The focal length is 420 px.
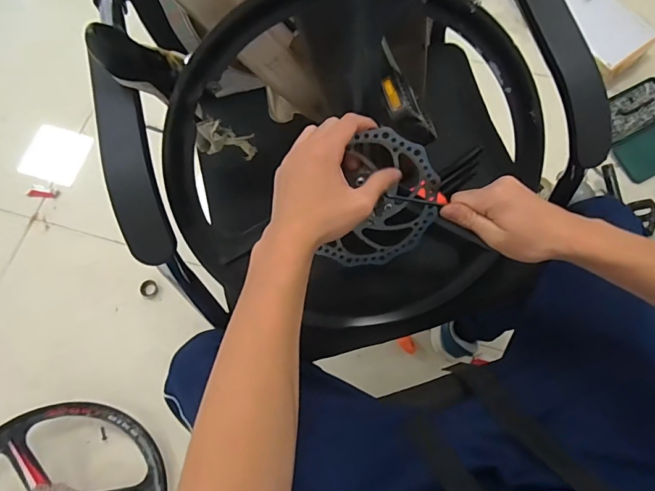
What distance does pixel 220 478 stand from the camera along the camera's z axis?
9.82 inches

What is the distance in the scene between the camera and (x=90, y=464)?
102.5cm

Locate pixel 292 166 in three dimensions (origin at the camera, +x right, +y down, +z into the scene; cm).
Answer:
(-3.1, -7.1, 38.4)

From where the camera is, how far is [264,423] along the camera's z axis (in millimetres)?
278

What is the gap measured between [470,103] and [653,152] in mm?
745

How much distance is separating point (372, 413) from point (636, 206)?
91.1cm

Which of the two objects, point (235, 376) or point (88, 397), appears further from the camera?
point (88, 397)

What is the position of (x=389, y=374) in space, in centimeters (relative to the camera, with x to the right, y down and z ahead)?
(14.8, 30.4, 99.2)

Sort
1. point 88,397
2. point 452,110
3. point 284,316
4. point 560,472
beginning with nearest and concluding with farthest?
point 284,316 < point 560,472 < point 452,110 < point 88,397

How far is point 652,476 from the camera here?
401mm

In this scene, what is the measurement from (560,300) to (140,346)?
0.950 metres

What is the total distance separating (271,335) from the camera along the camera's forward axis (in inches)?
11.99

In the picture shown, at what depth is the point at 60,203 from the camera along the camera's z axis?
1.213 metres

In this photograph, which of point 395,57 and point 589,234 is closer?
point 589,234

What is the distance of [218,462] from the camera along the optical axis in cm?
25.3

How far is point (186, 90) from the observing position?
1.368 feet

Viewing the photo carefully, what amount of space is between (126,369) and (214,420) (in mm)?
897

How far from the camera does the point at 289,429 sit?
29.5 centimetres

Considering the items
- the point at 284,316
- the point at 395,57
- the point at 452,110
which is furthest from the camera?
the point at 452,110

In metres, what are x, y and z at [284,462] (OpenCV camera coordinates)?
(-0.027, 0.143, 0.283)

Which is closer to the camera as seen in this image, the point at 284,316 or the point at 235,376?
the point at 235,376

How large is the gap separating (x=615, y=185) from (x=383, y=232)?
34.25 inches

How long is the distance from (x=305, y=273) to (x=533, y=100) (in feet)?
0.995
